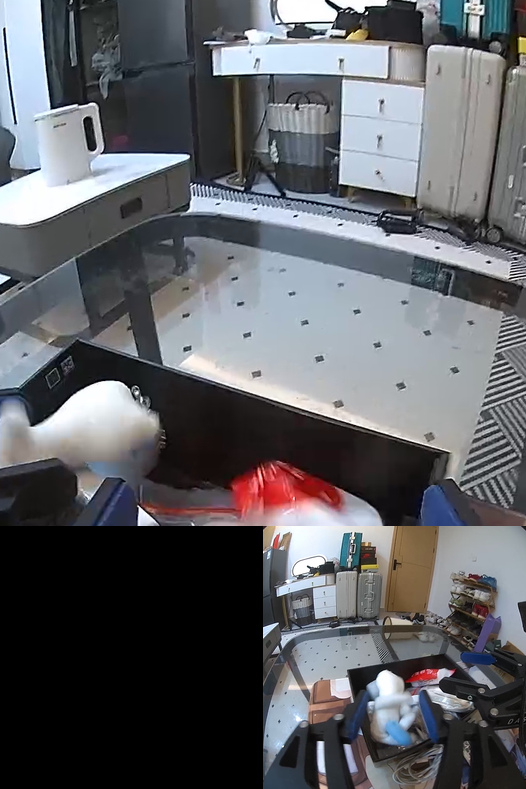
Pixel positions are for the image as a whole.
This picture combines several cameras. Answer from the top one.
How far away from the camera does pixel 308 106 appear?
6.312ft

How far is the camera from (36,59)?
2602 mm

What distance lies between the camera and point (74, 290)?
42.7 centimetres

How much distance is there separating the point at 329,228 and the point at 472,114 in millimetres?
730

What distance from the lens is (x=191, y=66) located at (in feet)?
6.68

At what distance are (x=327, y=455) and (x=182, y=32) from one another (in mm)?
2235

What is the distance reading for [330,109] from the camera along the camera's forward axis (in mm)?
1921

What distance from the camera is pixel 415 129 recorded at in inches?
66.76

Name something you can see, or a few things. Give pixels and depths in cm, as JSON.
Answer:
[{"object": "plush toy", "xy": [98, 429], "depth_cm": 14.9}, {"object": "black box", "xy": [296, 421], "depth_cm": 15.9}]

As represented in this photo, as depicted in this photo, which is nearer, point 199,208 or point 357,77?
point 357,77

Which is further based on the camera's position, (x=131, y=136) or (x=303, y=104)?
(x=131, y=136)

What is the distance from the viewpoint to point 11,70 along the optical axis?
2.75 metres

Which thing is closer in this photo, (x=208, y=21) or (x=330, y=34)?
(x=330, y=34)

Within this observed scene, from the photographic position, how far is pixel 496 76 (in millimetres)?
1418

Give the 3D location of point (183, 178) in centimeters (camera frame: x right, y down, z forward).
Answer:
(-23.3, -26.0, 132.1)

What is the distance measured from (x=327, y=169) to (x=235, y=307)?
5.722 feet

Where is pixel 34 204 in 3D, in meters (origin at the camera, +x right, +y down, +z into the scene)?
(-0.588, -0.181, 1.064)

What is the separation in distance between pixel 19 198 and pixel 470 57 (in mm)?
1577
